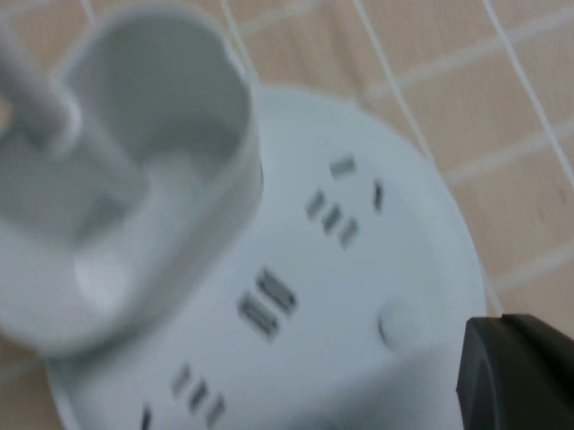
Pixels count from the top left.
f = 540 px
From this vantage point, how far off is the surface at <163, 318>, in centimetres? 14.6
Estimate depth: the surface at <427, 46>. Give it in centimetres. 19.3
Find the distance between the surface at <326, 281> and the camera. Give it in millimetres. 147
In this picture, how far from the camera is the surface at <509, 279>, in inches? 7.1
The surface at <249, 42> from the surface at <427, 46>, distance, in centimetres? 6.3
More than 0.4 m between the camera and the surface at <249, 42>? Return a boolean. false
